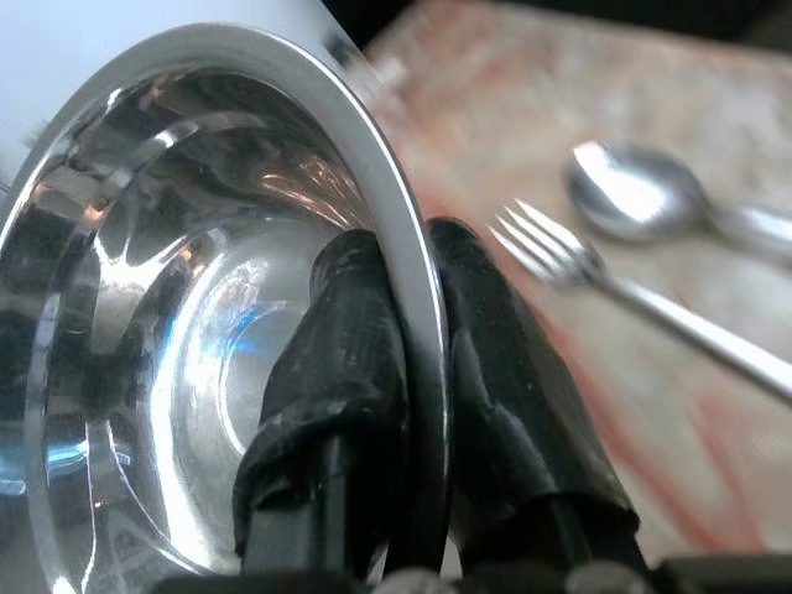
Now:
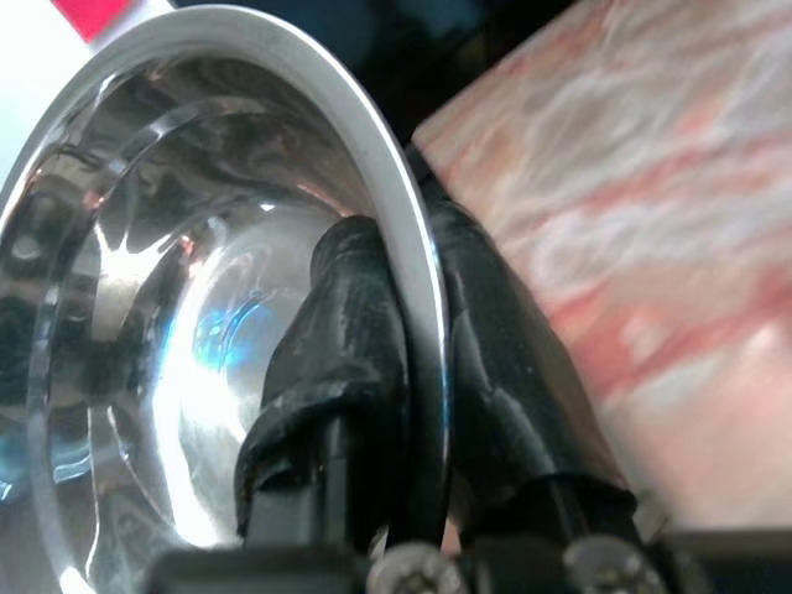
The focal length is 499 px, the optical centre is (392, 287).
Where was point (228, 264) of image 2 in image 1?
moved
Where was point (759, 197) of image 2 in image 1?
out of view
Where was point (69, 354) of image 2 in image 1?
moved
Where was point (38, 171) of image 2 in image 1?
moved
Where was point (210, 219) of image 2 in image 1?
moved
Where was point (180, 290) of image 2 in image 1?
moved
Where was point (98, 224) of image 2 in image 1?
moved
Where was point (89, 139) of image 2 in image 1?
moved
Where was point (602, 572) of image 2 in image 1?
on the gripper
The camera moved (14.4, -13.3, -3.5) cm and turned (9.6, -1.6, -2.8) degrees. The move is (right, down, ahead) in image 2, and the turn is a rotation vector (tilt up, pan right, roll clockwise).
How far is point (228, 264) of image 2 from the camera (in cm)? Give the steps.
Match in image 1: it moved, so can't triangulate
Depth: about 14.2 cm
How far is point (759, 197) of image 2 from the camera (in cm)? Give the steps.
Match in image 1: out of view, so can't triangulate
Depth: about 24.0 cm
